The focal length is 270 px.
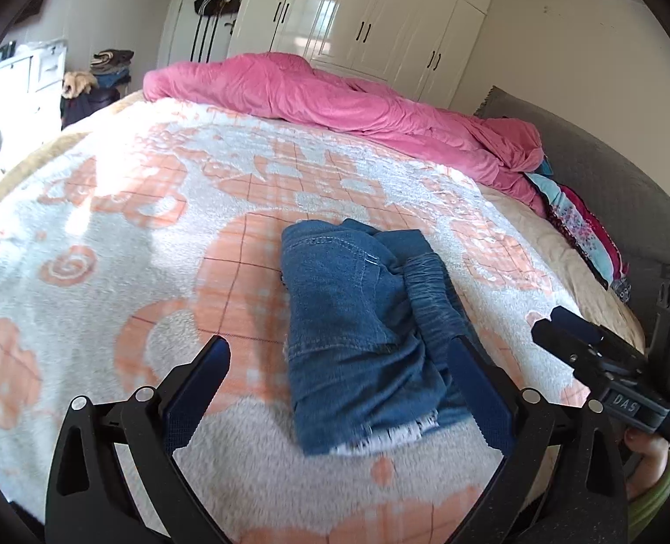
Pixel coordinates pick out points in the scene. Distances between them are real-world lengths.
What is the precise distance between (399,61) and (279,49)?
1.176 meters

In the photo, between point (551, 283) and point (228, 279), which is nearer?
point (228, 279)

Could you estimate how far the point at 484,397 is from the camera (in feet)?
0.241

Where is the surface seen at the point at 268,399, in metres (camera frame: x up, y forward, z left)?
(-0.082, 0.155, 0.043)

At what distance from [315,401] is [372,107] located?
2.673 feet

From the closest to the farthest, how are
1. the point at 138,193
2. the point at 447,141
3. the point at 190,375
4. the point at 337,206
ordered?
1. the point at 190,375
2. the point at 138,193
3. the point at 337,206
4. the point at 447,141

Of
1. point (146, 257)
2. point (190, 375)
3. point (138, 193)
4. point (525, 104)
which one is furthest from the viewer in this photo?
point (525, 104)

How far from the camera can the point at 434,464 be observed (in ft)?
0.482

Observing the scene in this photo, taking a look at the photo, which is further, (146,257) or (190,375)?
(146,257)

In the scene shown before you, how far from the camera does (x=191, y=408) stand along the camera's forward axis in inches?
2.85

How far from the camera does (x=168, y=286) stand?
0.191m

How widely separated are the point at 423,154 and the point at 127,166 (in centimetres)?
75.6

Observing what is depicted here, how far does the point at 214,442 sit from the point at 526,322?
0.381 meters

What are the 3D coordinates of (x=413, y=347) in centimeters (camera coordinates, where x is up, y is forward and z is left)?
(-4.9, 16.5, -5.1)

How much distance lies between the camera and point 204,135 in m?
0.427

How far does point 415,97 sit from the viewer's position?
2310 millimetres

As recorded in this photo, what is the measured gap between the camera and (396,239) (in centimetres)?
29.3

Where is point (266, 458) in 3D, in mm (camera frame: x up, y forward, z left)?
(-111, 128, 41)

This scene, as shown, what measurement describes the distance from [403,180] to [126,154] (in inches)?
21.13

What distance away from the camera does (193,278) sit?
20.6cm

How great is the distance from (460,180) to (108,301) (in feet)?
2.652

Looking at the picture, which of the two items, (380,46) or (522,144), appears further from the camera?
(380,46)

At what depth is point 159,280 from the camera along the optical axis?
0.627ft
